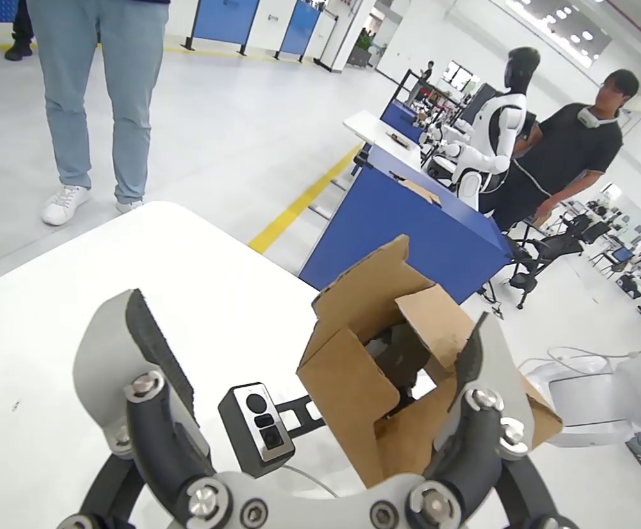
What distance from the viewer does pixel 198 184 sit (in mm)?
1980

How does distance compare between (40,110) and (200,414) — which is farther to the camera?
(40,110)

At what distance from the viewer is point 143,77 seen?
1.15 m

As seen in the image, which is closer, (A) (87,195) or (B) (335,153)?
(A) (87,195)

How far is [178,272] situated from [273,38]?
18.644ft

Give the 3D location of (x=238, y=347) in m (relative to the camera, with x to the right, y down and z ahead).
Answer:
(-0.126, 0.127, 0.455)

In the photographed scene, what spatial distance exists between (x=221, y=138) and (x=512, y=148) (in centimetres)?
212.2

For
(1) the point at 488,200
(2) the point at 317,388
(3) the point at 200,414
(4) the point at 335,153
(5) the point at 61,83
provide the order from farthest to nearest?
1. (4) the point at 335,153
2. (1) the point at 488,200
3. (5) the point at 61,83
4. (3) the point at 200,414
5. (2) the point at 317,388

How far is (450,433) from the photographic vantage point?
3.03 inches

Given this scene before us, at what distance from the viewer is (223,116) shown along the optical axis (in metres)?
2.95

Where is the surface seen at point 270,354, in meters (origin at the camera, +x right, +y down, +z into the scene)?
(-0.079, 0.142, 0.473)

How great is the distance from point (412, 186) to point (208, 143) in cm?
189.2

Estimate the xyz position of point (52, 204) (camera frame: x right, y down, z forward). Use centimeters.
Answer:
(-112.3, -25.9, 125.4)

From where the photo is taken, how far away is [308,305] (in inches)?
23.41

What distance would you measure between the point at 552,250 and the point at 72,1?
3.67 m

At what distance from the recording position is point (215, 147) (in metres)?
2.44

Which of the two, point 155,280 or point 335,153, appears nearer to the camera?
point 155,280

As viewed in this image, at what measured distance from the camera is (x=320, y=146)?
3.57 m

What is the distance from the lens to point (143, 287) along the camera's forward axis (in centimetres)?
45.6

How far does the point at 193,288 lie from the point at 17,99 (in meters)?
2.25

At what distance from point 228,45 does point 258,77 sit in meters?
0.84

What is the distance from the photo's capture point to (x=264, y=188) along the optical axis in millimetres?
2341

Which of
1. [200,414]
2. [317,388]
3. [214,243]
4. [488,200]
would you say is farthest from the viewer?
[488,200]
